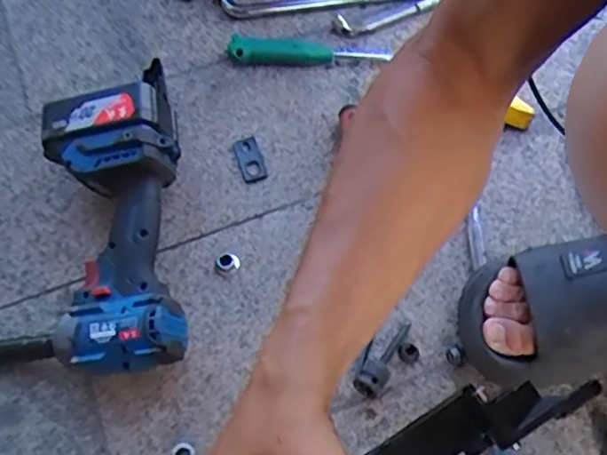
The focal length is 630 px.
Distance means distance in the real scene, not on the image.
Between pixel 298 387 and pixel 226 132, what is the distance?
41.3 centimetres

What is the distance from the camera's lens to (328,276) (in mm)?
327

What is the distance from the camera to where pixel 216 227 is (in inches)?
24.49

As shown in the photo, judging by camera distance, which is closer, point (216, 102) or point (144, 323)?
point (144, 323)

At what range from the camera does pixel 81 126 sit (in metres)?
0.568

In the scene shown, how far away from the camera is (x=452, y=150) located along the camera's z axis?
1.155ft

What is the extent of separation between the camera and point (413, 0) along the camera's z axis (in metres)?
0.727

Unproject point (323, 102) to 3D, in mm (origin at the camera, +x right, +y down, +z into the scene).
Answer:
(21, -134, 677)

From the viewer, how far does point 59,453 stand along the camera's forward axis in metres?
0.534

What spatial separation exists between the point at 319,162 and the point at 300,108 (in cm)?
7.1

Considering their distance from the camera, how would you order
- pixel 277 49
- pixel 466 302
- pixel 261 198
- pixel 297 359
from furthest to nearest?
pixel 277 49, pixel 261 198, pixel 466 302, pixel 297 359

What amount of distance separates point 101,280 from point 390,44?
0.411 m

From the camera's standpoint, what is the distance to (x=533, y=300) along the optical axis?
531 mm

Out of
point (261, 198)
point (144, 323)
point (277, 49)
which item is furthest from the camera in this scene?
point (277, 49)

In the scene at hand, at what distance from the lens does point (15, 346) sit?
1.838 ft

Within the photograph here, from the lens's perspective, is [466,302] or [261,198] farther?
[261,198]

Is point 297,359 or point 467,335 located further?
point 467,335

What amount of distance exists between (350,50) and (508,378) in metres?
0.389

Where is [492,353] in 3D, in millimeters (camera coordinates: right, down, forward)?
(160, 106, 532)

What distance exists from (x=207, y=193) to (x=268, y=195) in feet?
0.207

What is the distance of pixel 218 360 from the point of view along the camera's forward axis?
563 millimetres

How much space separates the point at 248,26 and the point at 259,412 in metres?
0.523

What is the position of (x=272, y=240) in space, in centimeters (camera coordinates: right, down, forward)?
(-3.0, 1.3, 61.6)
